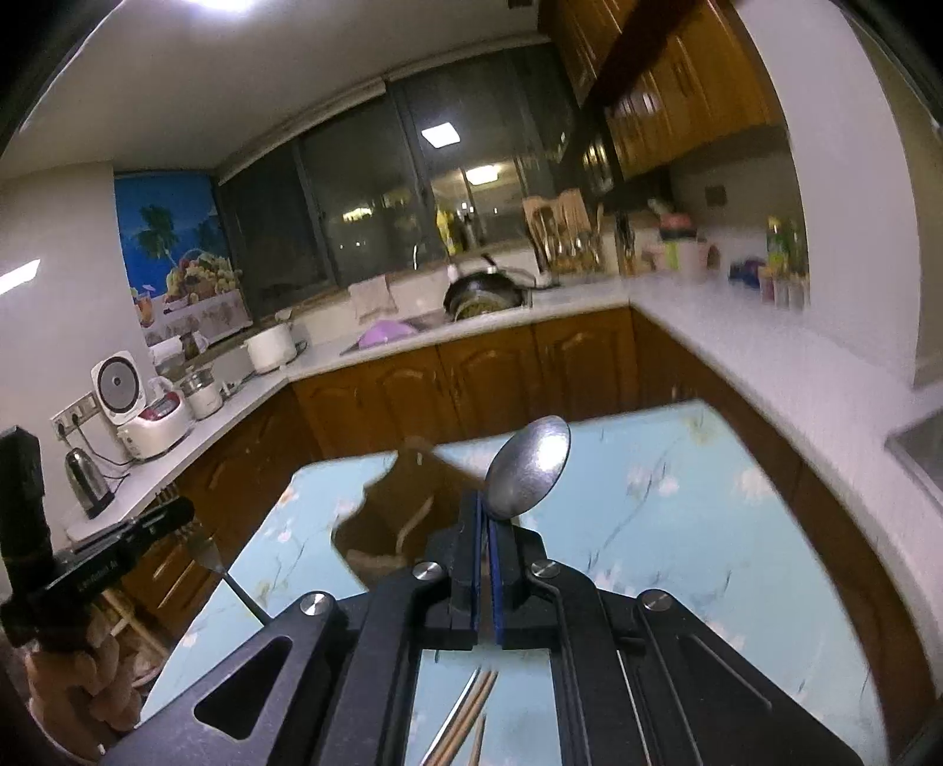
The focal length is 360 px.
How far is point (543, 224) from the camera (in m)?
1.436
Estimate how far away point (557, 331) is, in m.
1.255
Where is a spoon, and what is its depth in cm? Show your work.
Location: (530, 475)
Edge pixels: (490, 516), (563, 419)
Size in pixels = sqrt((563 - 490)**2 + (516 - 419)**2) = 121 px
True size ~ 3.6 cm
Distance from the camera = focal length * true size / size in pixels = 360 * 3.6 / 121 = 10.7 cm
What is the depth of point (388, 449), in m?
1.518
